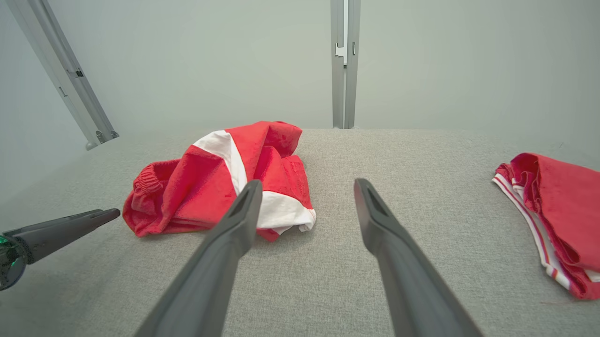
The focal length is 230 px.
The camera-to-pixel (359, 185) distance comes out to 10.1 centimetres.
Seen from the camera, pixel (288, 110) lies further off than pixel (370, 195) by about 71.7 centimetres.
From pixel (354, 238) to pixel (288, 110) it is 63.4 centimetres.
